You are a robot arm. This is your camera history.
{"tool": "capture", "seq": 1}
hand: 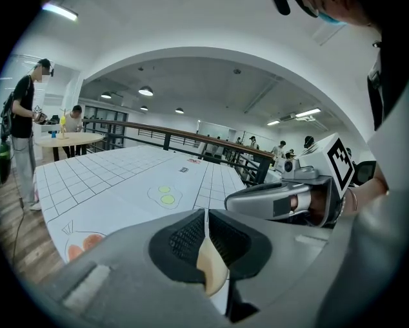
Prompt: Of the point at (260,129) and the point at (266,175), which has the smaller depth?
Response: point at (266,175)

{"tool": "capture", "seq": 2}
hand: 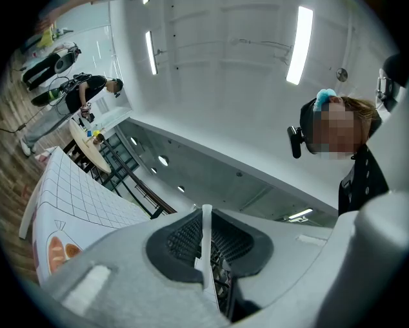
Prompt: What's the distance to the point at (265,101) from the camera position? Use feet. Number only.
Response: 6.0

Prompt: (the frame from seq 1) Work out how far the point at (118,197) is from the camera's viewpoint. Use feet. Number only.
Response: 0.8

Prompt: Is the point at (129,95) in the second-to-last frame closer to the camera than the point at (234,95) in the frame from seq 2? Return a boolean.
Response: False

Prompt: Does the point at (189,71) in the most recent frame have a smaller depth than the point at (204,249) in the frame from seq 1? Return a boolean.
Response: False

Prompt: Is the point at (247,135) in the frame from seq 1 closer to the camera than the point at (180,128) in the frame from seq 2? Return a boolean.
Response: False

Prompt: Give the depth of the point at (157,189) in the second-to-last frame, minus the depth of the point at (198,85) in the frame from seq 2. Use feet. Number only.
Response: -6.8

